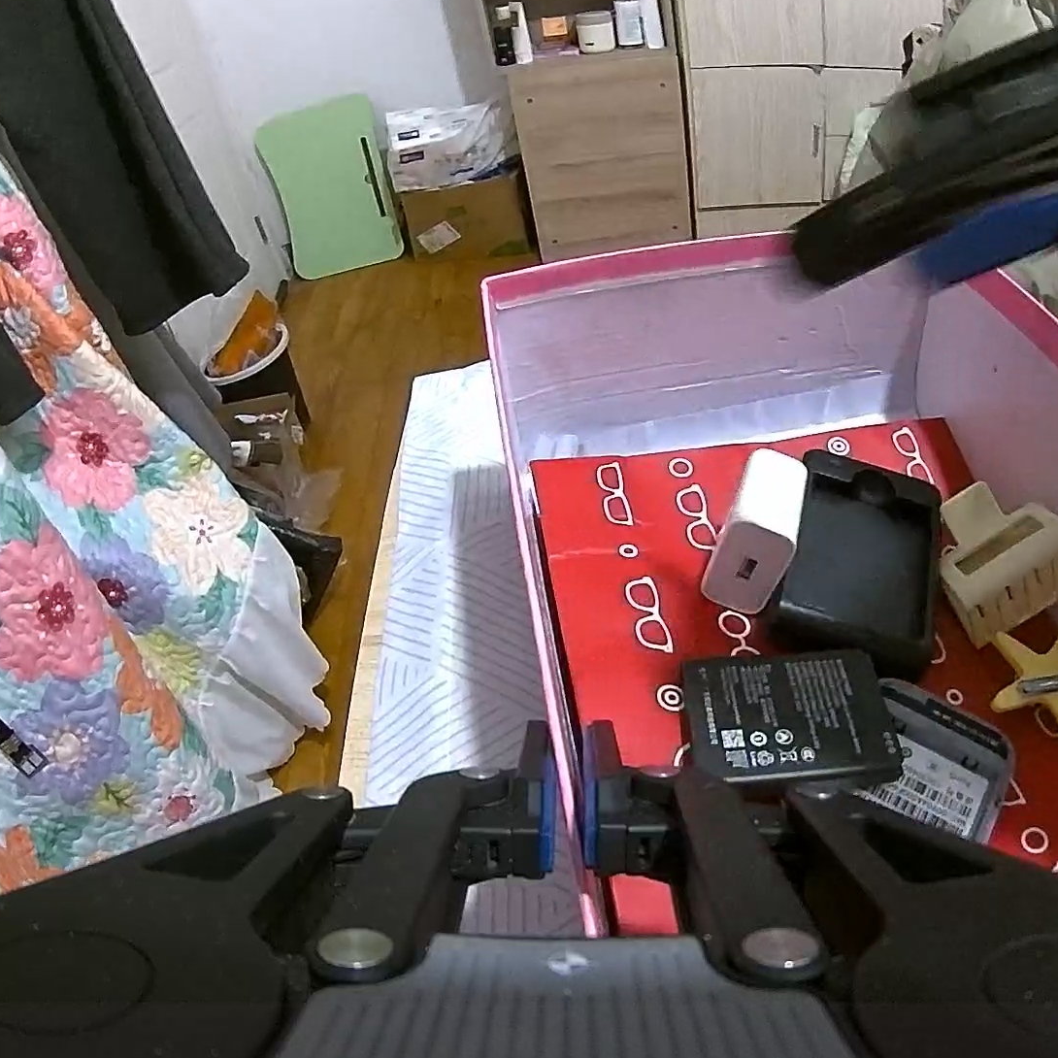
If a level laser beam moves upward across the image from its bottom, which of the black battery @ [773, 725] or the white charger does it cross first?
the black battery
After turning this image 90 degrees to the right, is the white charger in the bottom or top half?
bottom
